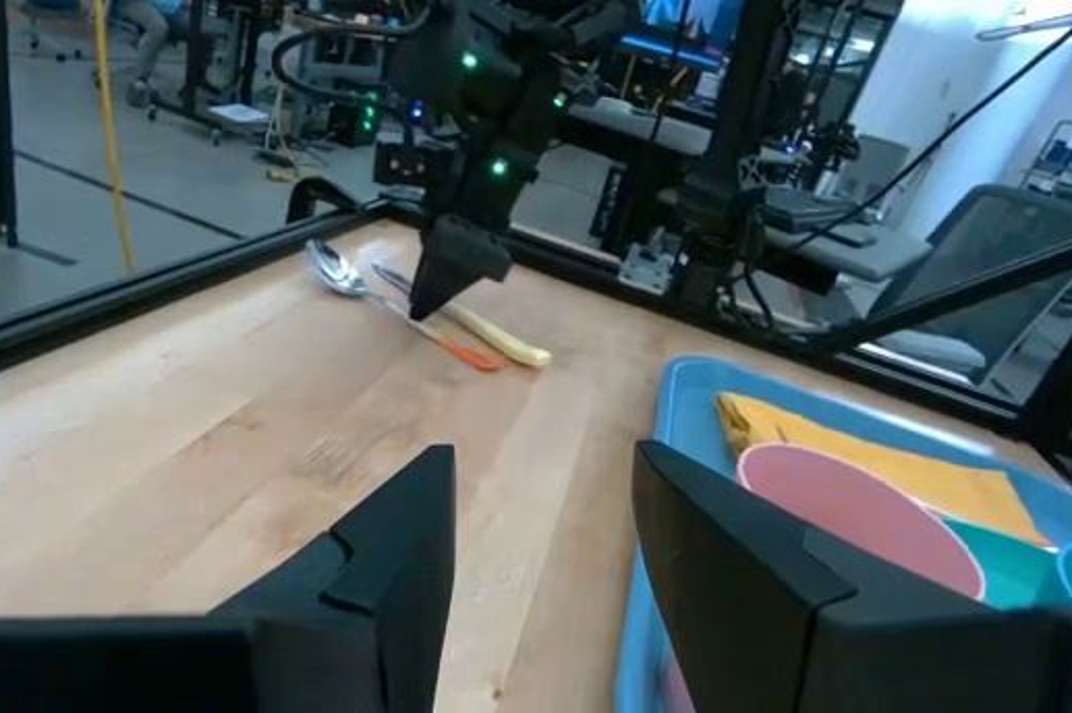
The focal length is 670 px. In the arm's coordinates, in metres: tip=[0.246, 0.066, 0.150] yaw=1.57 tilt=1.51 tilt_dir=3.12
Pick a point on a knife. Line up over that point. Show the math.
Knife: pixel (492, 332)
Going straight down, the gripper lands: below the picture
Gap right in the picture ≈ 0.040 m
Gap up in the picture ≈ 0.416 m
Picture right, in the arm's axes = (cos(yaw), sin(yaw)) = (cos(1.57), sin(1.57)) = (0.001, 1.000)
Picture up, in the arm's axes = (-sin(yaw), cos(yaw)) = (-1.000, 0.001)
Move = gap right · picture right + gap up · picture up = 0.040 · (0.001, 1.000) + 0.416 · (-1.000, 0.001) = (-0.416, 0.040) m
New position = tip + move = (0.246, 0.066) + (-0.416, 0.040) = (-0.170, 0.106) m
Distance to move = √((-0.416)² + 0.040²) = 0.418 m
Lined up before the move (within 0.02 m)? 0.418 ≥ 0.02, so no
